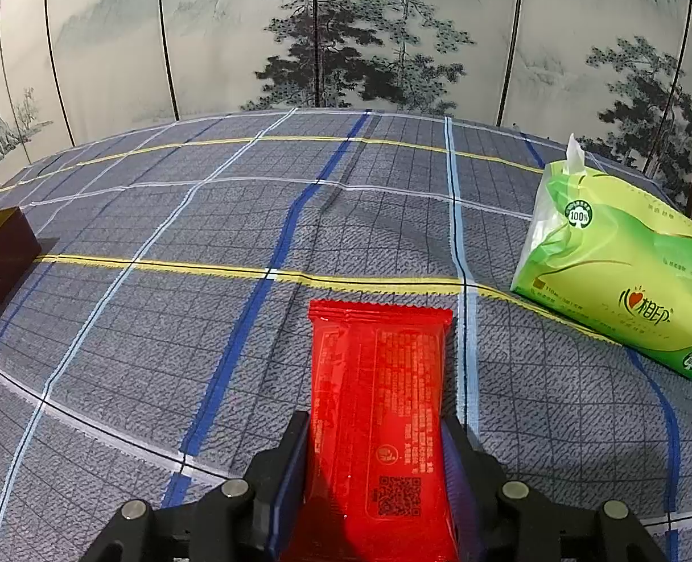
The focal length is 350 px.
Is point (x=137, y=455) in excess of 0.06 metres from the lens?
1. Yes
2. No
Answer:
1
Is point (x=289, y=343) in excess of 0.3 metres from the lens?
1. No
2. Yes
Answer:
1
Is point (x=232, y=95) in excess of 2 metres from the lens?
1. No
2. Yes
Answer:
1
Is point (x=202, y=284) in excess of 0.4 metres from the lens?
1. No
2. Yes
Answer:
1
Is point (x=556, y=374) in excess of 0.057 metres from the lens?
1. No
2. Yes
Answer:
2
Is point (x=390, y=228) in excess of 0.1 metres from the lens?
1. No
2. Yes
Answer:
2
